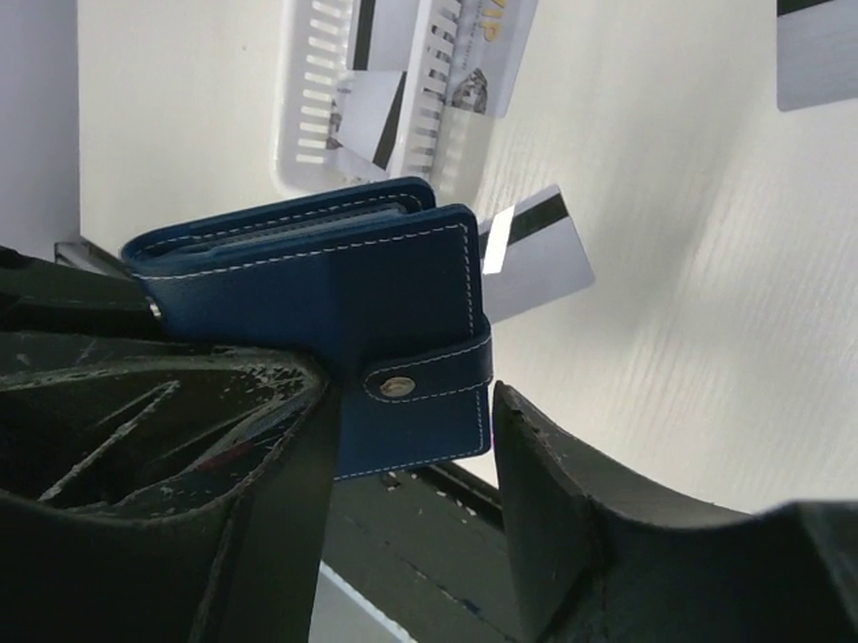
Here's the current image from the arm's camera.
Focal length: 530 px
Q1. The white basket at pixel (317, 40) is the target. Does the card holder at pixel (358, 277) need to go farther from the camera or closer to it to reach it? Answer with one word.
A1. farther

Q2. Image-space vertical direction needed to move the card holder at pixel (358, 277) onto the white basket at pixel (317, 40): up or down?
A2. up

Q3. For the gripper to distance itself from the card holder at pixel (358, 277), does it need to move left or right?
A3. right

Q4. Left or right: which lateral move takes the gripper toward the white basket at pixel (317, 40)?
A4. left

